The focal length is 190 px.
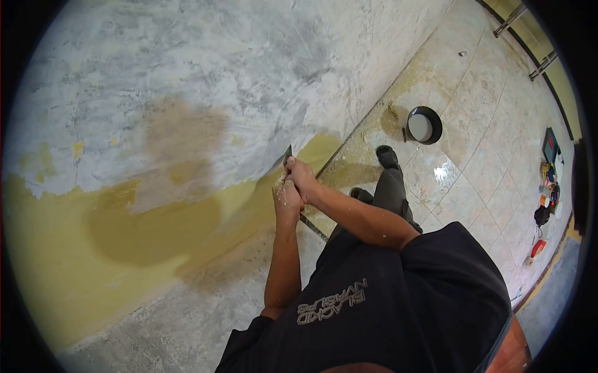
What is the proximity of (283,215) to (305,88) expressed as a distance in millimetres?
259

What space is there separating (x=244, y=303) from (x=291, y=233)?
0.457 meters

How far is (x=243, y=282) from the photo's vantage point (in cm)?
70.3

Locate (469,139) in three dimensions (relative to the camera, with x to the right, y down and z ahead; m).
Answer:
(1.278, -0.350, 0.926)

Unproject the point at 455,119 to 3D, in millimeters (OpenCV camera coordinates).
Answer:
(1146, -484, 937)

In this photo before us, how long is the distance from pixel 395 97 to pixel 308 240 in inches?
45.23

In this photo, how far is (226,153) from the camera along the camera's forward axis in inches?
11.63

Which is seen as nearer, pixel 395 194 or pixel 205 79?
pixel 205 79

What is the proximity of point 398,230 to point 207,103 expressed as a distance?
37.9 cm

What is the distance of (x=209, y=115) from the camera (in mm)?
205

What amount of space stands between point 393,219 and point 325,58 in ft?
1.103

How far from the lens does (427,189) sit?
110.8 centimetres

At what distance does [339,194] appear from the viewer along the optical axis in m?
0.387

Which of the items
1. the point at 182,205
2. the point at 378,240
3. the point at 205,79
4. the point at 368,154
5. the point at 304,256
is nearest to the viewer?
the point at 205,79

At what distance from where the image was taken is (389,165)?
3.746ft

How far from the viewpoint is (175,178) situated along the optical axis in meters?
0.232

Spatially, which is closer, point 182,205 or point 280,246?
point 182,205

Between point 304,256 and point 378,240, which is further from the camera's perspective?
point 304,256

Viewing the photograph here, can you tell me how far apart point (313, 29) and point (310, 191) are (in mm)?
307

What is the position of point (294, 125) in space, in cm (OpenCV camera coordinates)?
(-0.2, -14.3, 43.2)

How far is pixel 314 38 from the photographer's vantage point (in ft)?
0.744

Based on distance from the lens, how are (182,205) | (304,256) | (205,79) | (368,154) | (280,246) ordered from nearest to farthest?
(205,79) → (182,205) → (280,246) → (304,256) → (368,154)

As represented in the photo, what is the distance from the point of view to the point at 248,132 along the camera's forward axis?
30.3 cm
